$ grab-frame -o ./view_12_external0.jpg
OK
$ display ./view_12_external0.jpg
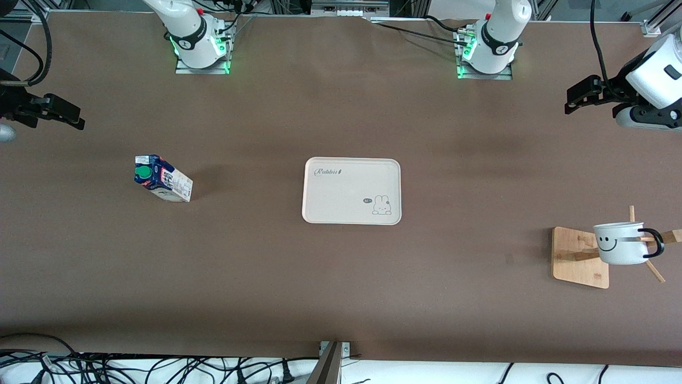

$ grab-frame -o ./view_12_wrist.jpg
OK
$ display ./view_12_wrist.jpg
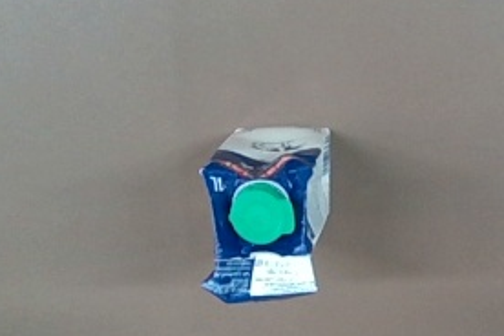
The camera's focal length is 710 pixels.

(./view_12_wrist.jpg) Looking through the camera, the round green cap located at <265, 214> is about 37.2 cm away.
